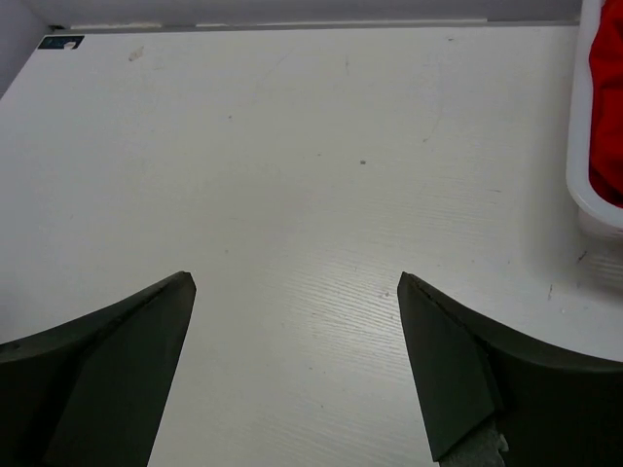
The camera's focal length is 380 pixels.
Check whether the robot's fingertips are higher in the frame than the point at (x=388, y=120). no
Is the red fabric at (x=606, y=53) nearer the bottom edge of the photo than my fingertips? no
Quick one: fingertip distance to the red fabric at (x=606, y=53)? around 308 millimeters
